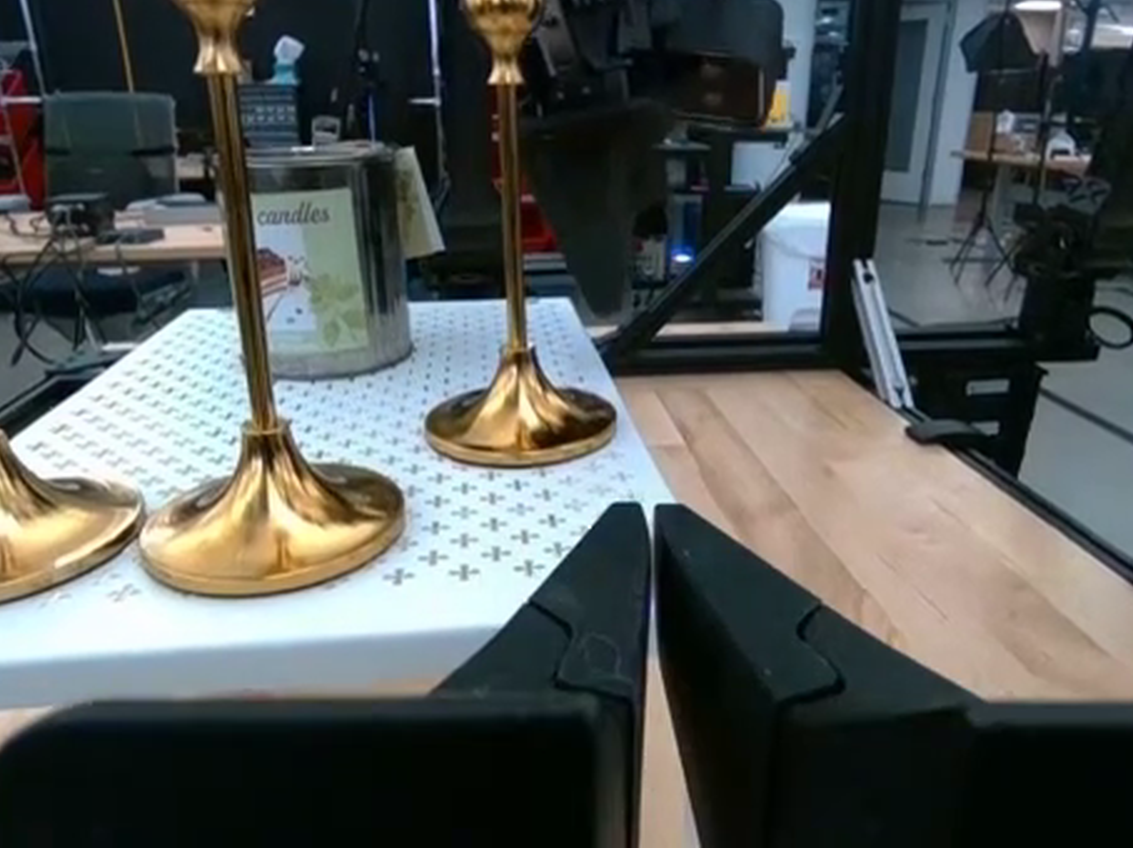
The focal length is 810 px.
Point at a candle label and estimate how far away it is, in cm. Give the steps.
Pixel: (308, 248)
Edges: (300, 192), (320, 352)
Size in the image = √((320 - 300)² + (352 - 192)²) = 161 px
Real size ≈ 6.3 cm
Distance from the camera = focal length × real size / size in the image = 810 × 6.3 / 161 = 31.7 cm
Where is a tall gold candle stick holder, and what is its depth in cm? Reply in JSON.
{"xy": [13, 532], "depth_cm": 19.3}
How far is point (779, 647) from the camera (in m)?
0.067
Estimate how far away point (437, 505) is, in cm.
23.4
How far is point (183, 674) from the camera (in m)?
0.172
